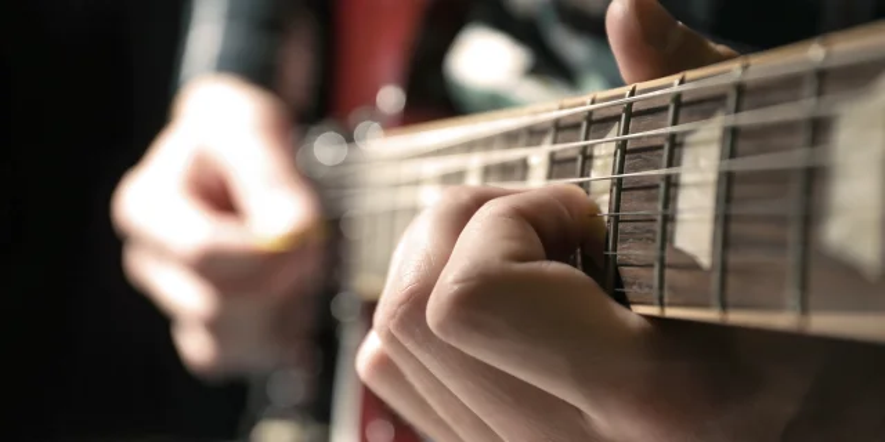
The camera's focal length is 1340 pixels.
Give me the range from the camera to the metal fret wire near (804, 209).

Approximately 0.237 m.

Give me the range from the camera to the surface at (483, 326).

Approximately 0.258 m.

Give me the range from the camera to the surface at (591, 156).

Approximately 0.281 m.

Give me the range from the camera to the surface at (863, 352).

Approximately 0.249 m.

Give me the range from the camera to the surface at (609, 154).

Approximately 0.275 m.

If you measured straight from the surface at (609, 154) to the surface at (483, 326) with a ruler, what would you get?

That's roughly 0.046 m.

